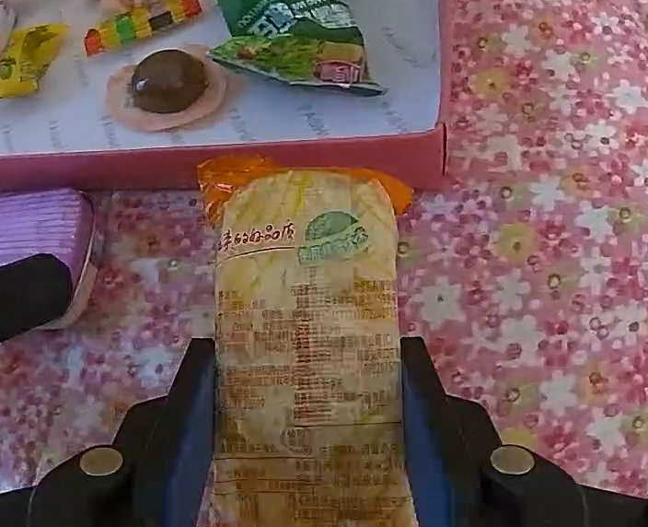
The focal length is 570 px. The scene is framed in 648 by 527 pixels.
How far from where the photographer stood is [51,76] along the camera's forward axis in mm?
215

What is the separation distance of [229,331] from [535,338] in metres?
0.085

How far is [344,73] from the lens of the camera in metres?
0.176

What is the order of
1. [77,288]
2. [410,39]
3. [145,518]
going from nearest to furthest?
[145,518] → [77,288] → [410,39]

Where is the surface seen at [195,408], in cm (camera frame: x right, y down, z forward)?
(-2.2, 2.6, 9.5)

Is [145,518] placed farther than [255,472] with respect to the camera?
No

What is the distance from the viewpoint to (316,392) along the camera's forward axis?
0.108 m

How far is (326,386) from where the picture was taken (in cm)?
10.8

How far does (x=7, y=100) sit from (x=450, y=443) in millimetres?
229

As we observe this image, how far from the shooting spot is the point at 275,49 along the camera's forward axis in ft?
0.545

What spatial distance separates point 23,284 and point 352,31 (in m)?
0.126

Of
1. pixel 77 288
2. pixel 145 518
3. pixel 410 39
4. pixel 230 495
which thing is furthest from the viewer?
pixel 410 39

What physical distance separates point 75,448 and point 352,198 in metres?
0.115

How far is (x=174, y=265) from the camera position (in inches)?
6.69

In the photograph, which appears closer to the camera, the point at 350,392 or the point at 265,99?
the point at 350,392

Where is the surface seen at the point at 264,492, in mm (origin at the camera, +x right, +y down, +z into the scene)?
(-11, 45, 104)

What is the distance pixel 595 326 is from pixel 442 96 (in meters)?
0.077

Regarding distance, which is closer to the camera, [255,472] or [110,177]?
[255,472]

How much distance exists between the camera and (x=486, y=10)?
0.187 m

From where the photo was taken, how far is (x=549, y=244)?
0.156 m

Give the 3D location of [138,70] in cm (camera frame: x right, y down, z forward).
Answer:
(-6.7, -6.9, 18.9)

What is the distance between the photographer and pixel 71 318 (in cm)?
16.6

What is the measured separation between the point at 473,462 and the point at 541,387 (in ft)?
0.236
